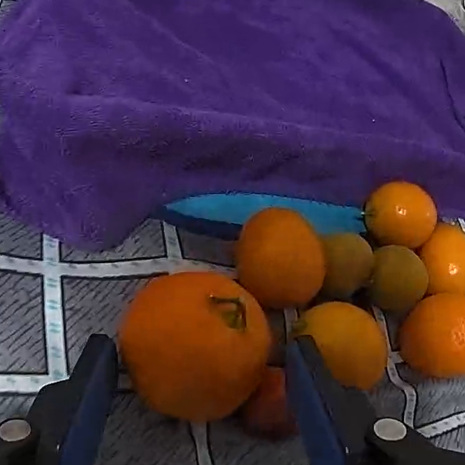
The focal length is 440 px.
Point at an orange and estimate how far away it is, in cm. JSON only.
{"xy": [194, 339], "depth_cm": 10.7}
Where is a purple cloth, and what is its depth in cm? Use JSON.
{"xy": [166, 59], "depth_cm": 19.9}
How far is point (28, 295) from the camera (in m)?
0.129
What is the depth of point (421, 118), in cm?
25.6
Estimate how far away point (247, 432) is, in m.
0.128
